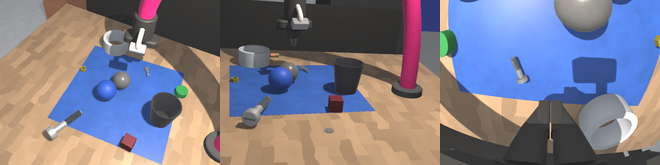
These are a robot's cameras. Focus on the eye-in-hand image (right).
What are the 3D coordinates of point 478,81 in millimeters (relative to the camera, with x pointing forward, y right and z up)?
(182, -120, 2)

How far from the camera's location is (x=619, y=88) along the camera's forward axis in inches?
7.29

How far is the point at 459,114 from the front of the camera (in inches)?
8.89

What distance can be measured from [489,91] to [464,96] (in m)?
0.065

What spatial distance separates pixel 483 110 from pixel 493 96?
1.85 inches

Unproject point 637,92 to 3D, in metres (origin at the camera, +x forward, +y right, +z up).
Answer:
(0.190, 0.166, -0.020)

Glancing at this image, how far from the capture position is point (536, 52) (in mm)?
160

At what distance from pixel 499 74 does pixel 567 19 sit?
130 mm

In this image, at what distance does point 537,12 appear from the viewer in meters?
0.134

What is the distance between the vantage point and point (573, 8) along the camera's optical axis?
8.6 cm

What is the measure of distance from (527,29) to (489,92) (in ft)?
0.408

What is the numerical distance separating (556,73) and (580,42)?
2.18 inches

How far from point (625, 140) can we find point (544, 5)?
368 mm

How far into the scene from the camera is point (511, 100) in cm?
19.9

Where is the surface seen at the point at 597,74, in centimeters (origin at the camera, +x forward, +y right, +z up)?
(17.4, 7.1, 1.1)

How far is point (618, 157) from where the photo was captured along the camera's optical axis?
0.465 m

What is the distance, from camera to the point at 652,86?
183mm

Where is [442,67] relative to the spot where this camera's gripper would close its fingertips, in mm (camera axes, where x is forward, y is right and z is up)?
(80, -209, 46)

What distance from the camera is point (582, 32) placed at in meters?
0.146
